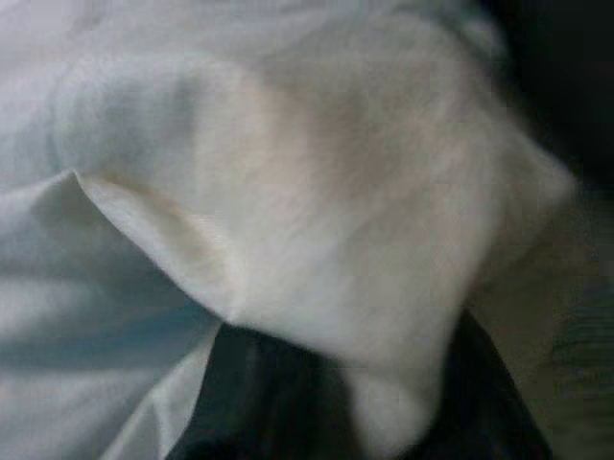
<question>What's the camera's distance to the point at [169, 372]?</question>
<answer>around 3.3in</answer>
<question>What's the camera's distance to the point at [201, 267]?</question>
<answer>around 2.5in</answer>
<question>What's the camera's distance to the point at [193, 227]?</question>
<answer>around 2.5in</answer>
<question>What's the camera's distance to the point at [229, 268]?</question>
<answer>around 2.4in</answer>
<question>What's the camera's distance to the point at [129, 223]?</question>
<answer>around 2.6in</answer>
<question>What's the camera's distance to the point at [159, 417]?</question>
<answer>around 3.3in</answer>
